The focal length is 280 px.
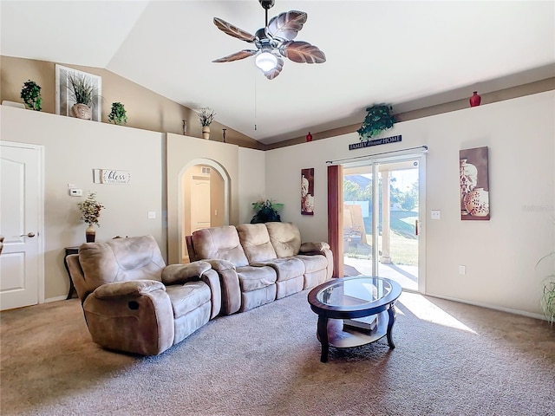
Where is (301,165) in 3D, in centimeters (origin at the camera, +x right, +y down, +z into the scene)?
(48, -85, 576)

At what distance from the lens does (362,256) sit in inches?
197

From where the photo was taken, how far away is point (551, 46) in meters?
2.95

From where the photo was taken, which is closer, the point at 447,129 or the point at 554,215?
the point at 554,215

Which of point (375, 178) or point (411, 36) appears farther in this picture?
point (375, 178)

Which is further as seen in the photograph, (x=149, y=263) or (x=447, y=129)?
(x=447, y=129)

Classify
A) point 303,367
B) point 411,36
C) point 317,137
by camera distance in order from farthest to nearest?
point 317,137, point 411,36, point 303,367

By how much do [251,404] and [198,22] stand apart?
3.86m

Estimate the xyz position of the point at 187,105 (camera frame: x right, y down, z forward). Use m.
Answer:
(-1.75, -2.00, 5.53)

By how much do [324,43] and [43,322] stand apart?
4522 millimetres

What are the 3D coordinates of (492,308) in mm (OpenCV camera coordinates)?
(2656, 1245, 3498)

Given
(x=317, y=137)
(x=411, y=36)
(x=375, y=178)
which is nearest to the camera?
(x=411, y=36)

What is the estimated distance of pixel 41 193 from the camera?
12.6 feet

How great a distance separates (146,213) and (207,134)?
76.1 inches

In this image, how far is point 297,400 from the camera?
187 cm

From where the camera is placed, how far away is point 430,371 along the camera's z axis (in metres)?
2.19

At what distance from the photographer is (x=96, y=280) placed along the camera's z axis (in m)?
2.59

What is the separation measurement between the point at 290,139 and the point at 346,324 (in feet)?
14.9

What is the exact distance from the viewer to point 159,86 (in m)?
4.98

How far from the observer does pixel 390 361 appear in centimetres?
232

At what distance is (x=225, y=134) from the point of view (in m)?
6.00

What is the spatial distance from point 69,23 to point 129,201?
2435 millimetres

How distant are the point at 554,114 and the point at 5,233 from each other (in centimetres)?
659
